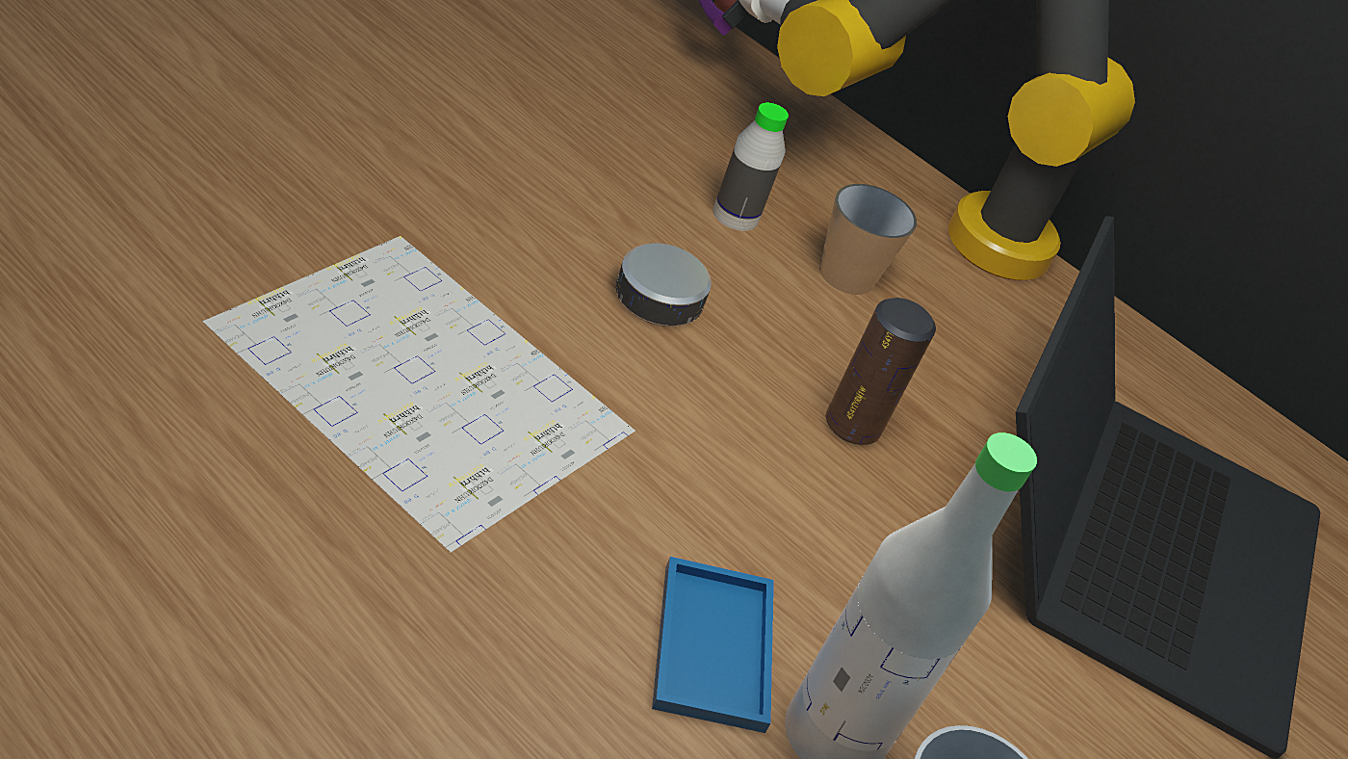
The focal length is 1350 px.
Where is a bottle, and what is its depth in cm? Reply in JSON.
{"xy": [907, 616], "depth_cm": 81.9}
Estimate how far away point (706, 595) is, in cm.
102.1
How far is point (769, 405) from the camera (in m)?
1.20
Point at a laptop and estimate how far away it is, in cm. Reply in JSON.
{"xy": [1157, 537], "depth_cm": 118.7}
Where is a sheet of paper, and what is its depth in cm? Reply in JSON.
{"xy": [422, 387], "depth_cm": 110.3}
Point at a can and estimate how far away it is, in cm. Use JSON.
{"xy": [880, 370], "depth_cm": 112.7}
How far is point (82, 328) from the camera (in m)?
1.05
